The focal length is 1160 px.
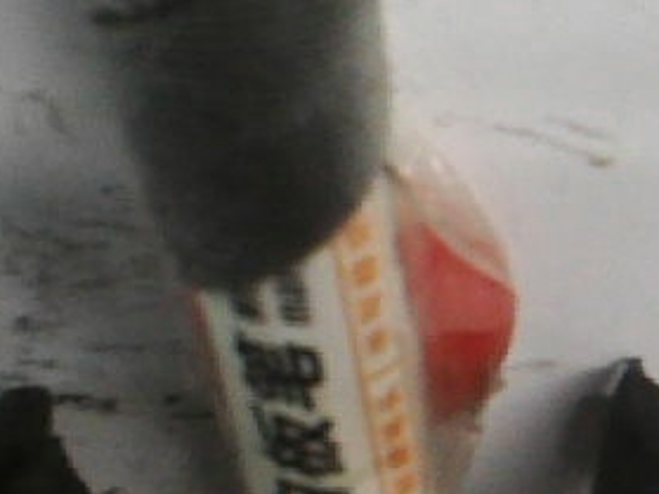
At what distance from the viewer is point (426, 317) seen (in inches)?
3.70

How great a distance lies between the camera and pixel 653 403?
0.110 m

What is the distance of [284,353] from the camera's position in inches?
3.26

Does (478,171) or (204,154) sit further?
(478,171)

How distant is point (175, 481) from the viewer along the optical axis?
0.421ft

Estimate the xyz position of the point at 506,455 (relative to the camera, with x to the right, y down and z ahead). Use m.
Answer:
(0.019, 0.023, 0.127)

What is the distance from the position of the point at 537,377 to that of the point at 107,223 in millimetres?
47

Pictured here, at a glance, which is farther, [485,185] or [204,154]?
[485,185]

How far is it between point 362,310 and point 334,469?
0.014m

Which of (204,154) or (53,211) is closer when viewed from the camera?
(204,154)

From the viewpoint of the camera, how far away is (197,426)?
0.124 meters

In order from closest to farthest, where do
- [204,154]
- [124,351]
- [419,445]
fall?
[204,154] → [419,445] → [124,351]

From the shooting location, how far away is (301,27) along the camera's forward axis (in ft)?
0.229

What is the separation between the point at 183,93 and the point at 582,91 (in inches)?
1.71

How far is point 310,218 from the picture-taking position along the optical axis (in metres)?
0.077

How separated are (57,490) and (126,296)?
0.064 feet

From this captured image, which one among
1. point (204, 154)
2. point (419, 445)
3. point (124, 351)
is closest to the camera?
point (204, 154)

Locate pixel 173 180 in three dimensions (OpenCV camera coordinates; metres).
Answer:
(-0.010, -0.004, 0.076)

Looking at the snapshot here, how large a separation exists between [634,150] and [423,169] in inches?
0.80

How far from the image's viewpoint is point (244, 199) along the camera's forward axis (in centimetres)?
7.5

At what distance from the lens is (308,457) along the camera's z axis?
8.9 cm

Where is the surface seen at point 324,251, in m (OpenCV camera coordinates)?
(0.000, 0.000, 0.079)

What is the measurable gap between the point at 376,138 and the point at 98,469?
64 millimetres
